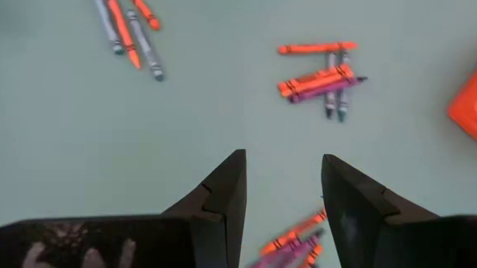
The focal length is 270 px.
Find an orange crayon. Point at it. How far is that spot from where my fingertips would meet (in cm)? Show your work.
Where the fingertips would meet: pixel (287, 165), depth ~ 10.9 cm
Orange crayon: pixel (332, 47), depth ~ 31.3 cm
Forward = object depth - fingertip depth = 31.3 - 10.9 = 20.4 cm
Right of the fingertips ~ 7.2 cm
Down from the fingertips ~ -10.4 cm
Straight-line distance = sqrt(forward**2 + right**2 + down**2) = sqrt(20.4**2 + 7.2**2 + (-10.4)**2) = 24.0 cm
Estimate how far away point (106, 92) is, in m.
0.287
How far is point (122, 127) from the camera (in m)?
0.287
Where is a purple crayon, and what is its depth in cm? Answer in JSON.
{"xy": [305, 95], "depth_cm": 30.7}
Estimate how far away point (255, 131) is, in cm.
30.7
